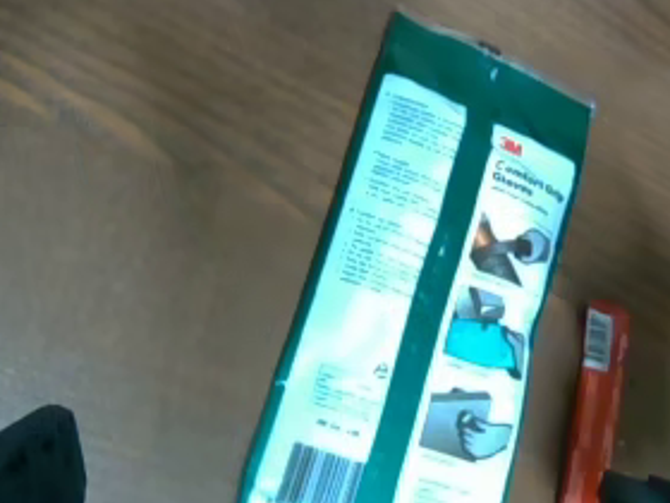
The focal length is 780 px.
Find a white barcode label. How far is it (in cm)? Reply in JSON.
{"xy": [319, 485], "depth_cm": 36.6}
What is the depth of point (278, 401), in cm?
37.3
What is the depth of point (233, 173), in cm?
39.2
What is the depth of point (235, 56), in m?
0.404
